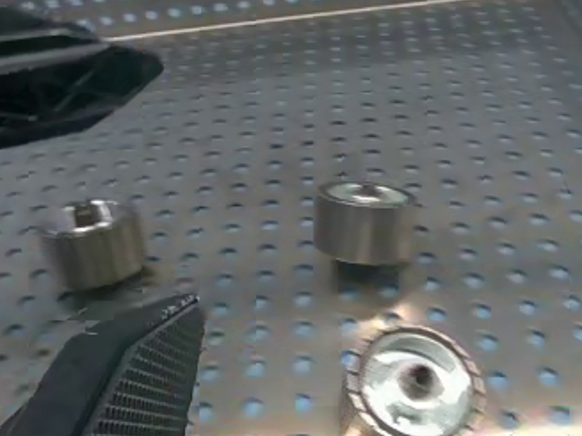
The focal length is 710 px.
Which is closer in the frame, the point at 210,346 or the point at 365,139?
the point at 210,346

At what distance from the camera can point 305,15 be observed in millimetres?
450

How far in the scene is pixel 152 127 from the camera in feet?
1.206

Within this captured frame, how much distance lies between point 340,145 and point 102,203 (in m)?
0.112

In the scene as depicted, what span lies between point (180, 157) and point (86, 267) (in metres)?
0.098

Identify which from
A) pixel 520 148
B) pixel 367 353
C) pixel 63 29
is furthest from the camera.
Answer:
pixel 520 148

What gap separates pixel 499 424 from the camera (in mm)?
198

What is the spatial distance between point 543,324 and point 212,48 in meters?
0.280

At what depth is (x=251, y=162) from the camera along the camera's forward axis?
0.327 meters

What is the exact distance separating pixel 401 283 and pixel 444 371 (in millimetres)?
65

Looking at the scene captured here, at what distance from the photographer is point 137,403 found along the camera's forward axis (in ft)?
0.262

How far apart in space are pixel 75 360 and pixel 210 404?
0.147 meters

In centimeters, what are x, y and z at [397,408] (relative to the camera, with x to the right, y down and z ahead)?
(2.8, 5.0, 18.1)

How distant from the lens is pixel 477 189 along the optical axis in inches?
11.24

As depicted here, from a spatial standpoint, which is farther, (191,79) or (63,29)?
(191,79)

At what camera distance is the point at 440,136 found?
0.321 m

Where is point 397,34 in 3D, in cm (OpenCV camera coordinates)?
(6.3, -10.8, 41.5)

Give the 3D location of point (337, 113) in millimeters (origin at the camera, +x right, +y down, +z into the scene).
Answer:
(23, -52, 351)

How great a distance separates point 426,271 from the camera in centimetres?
25.3

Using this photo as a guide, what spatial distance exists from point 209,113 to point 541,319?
0.210 m

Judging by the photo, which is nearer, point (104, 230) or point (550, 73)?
point (104, 230)

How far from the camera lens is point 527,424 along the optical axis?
19.6cm

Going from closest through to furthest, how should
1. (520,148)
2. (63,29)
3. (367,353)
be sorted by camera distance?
(367,353) < (63,29) < (520,148)
